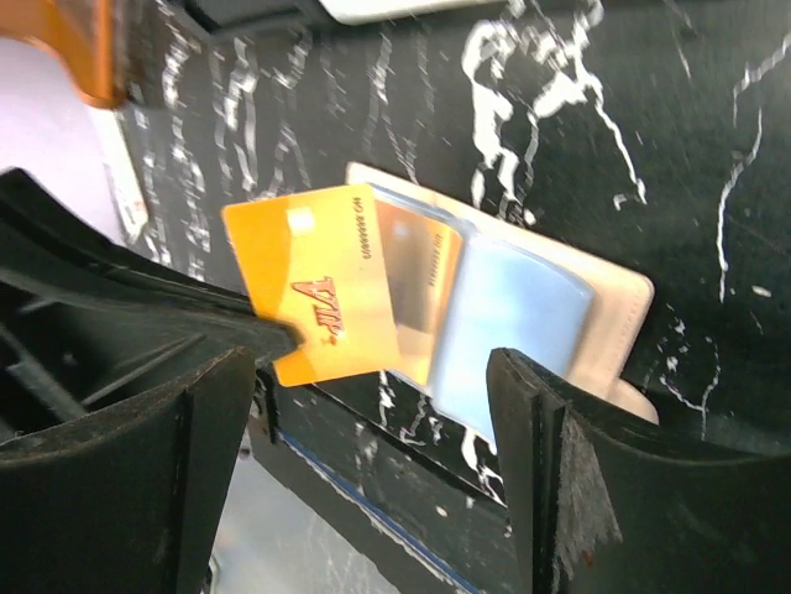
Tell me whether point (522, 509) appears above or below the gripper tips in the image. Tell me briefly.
Point (522, 509) appears below the gripper tips in the image.
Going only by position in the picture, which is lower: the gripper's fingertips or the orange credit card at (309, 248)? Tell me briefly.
The gripper's fingertips are lower in the picture.
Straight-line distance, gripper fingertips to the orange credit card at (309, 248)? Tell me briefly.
54 millimeters, roughly.
